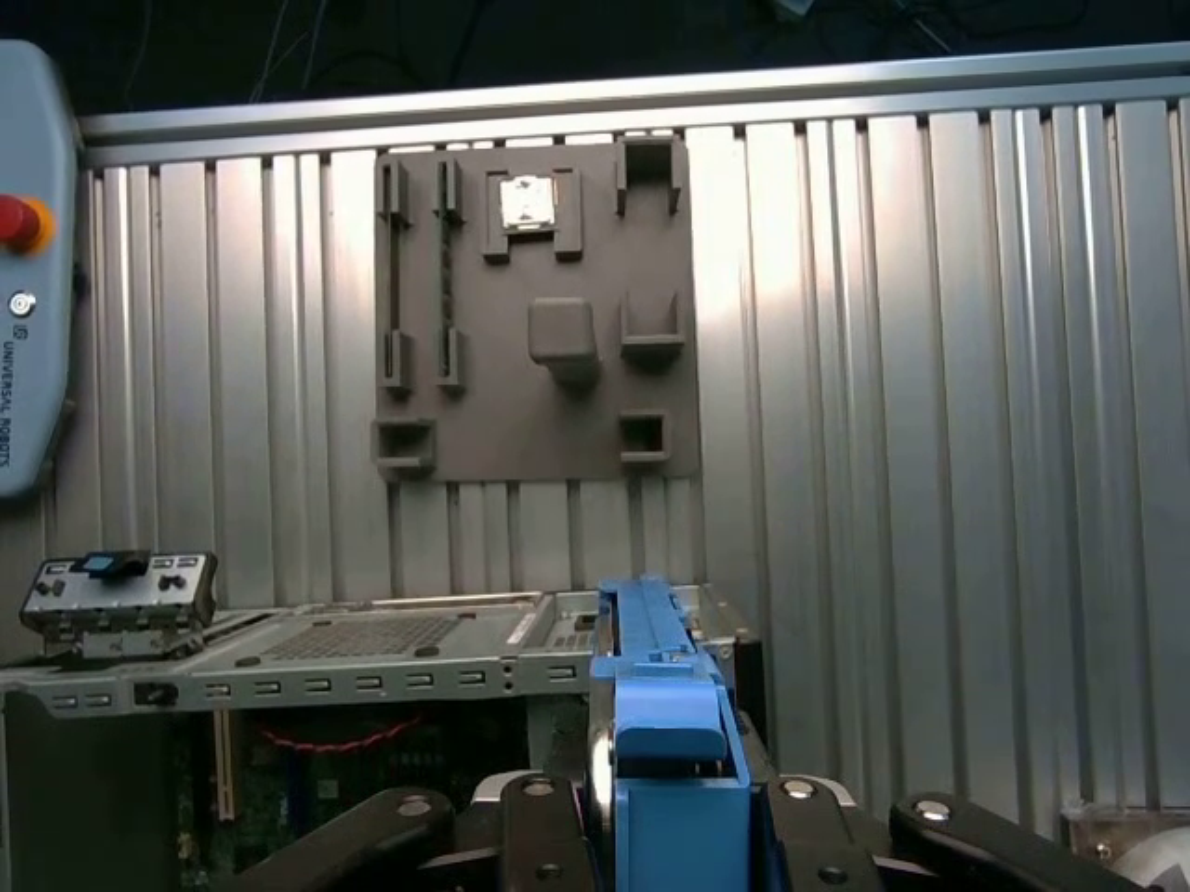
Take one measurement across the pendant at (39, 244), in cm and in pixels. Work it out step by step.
Actual size ≈ 28.1 cm
Edge pixels: (39, 49), (39, 482)
Size in the image = 482 - 49 = 433 px
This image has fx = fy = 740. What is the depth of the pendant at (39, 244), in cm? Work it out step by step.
Depth = focal length * actual size / size in the image = 740 * 28.1 / 433 = 48.0 cm
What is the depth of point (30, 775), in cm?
33.9
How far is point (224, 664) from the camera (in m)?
0.33
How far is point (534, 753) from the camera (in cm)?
32.1
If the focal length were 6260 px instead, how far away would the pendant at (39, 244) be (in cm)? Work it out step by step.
Depth = focal length * actual size / size in the image = 6260 * 28.1 / 433 = 406.2 cm
